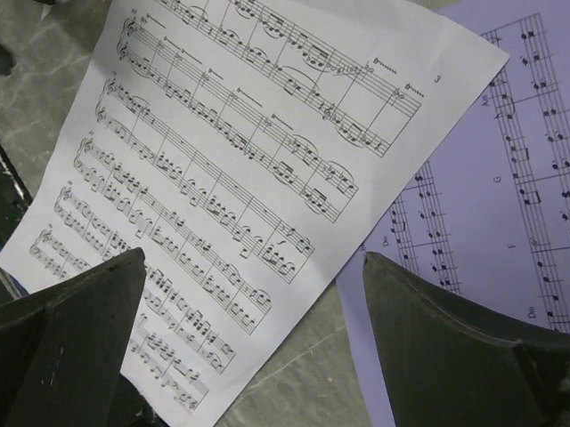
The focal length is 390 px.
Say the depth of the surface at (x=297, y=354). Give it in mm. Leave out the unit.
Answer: 225
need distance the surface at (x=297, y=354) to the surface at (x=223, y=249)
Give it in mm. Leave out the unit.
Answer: 75
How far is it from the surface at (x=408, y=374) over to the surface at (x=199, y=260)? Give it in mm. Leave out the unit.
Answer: 164
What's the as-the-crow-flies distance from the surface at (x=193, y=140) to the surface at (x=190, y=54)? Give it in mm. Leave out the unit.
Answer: 49
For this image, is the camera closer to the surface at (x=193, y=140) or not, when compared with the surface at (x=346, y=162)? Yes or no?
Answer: no
